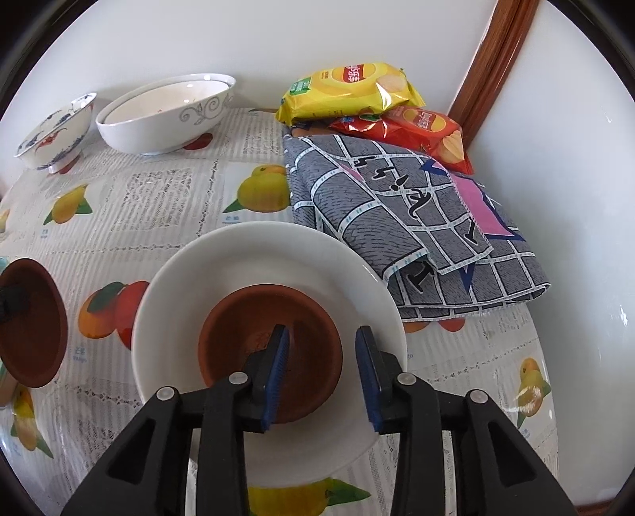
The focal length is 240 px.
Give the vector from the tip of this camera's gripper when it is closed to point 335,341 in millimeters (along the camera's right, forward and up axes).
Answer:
(5, -10, 1)

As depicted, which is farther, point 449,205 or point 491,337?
point 449,205

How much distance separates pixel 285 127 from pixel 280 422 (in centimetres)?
33.4

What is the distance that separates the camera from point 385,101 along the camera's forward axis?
0.234m

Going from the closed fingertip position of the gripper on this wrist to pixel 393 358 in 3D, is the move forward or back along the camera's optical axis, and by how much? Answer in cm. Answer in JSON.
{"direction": "back", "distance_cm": 3.5}

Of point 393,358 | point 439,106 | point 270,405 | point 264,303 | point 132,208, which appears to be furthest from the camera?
point 439,106

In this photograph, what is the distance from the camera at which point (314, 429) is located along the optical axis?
0.098 metres

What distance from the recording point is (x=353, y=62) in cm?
30.5

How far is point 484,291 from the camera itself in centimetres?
18.8

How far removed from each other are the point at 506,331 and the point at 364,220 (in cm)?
19.9

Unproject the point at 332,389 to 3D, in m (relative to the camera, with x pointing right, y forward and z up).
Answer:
(0.005, 0.109, -0.057)

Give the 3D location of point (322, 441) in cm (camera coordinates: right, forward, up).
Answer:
(0.0, 9.0, -7.6)

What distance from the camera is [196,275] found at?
0.110 metres

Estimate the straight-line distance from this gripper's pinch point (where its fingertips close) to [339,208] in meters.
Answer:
0.077

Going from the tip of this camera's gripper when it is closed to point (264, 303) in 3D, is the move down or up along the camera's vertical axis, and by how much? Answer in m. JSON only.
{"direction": "up", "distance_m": 0.019}

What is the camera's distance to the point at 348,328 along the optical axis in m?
0.126

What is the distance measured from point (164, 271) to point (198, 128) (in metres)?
0.209

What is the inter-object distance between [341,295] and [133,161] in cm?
29.8

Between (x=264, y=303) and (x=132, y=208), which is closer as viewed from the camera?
(x=264, y=303)

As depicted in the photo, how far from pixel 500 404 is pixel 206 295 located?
247 millimetres

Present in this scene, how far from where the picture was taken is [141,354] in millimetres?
77

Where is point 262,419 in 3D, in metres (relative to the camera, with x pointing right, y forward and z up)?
(-0.018, 0.061, -0.044)

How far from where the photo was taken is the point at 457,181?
23.2 cm

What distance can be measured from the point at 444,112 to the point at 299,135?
0.365 meters

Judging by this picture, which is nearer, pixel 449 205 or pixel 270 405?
pixel 270 405

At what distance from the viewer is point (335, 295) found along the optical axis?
5.14 inches

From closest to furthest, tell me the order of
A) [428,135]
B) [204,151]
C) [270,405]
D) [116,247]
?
1. [270,405]
2. [116,247]
3. [204,151]
4. [428,135]
